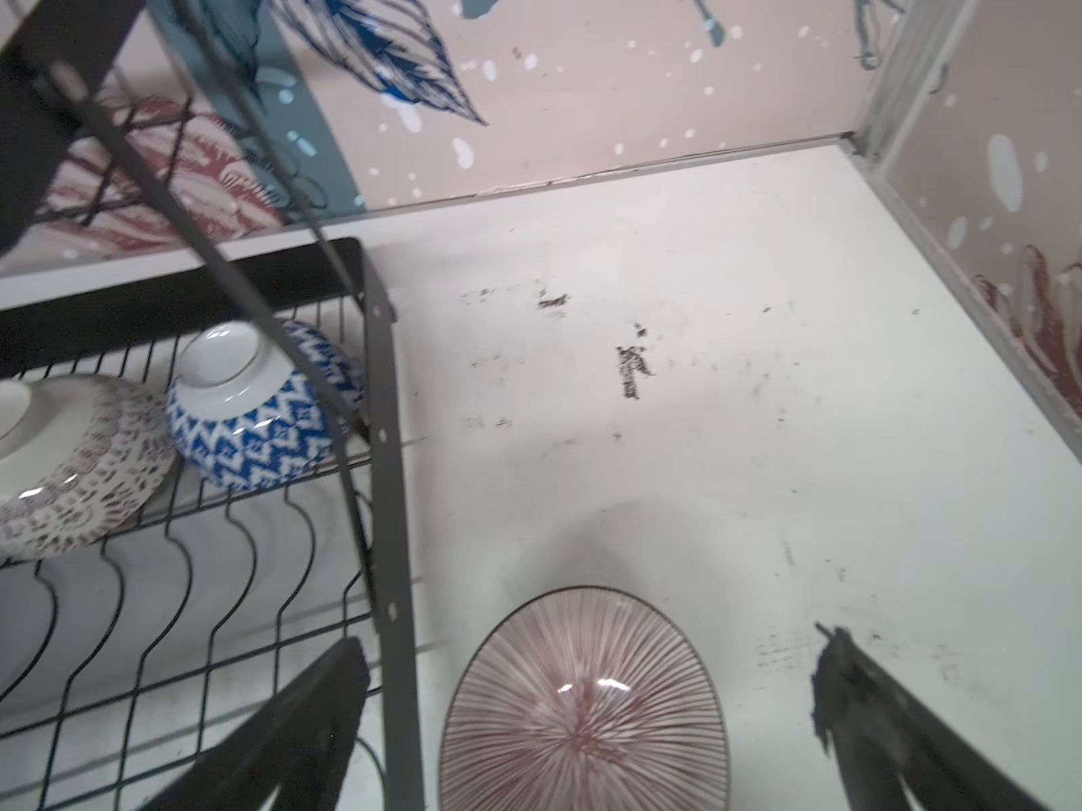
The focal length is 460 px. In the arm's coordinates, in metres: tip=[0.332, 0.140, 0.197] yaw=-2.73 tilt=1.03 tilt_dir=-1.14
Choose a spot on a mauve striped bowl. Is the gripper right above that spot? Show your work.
Mauve striped bowl: at (584, 716)
Going straight down, the gripper lands at: (599, 685)
Gap right in the picture: about -0.008 m
Gap up in the picture: about -0.013 m
Picture right, in the arm's axes = (cos(yaw), sin(yaw)) = (cos(-2.73), sin(-2.73)) = (-0.916, -0.400)
Picture up, in the arm's axes = (-sin(yaw), cos(yaw)) = (0.400, -0.916)
Move = gap right * picture right + gap up * picture up = -0.008 * (-0.916, -0.400) + (-0.013) * (0.400, -0.916) = (0.002, 0.015) m
Goal = tip + move = (0.332, 0.140) + (0.002, 0.015) = (0.334, 0.155) m
Distance to move = sqrt(0.002^2 + 0.015^2) = 0.015 m
Lined up (within 0.02 m)? 0.015 < 0.02, so yes
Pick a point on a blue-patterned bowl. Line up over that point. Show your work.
Blue-patterned bowl: at (246, 420)
Going straight down, the gripper lands at: (599, 685)
Gap right in the picture: about -0.202 m
Gap up in the picture: about 0.124 m
Picture right, in the arm's axes = (cos(yaw), sin(yaw)) = (cos(-2.73), sin(-2.73)) = (-0.916, -0.400)
Picture up, in the arm's axes = (-sin(yaw), cos(yaw)) = (0.400, -0.916)
Move = gap right * picture right + gap up * picture up = -0.202 * (-0.916, -0.400) + 0.124 * (0.400, -0.916) = (0.235, -0.033) m
Goal = tip + move = (0.332, 0.140) + (0.235, -0.033) = (0.567, 0.107) m
Distance to move = sqrt(0.235^2 + (-0.033)^2) = 0.237 m
Lined up already (within 0.02 m)? 0.237 >= 0.02, so no
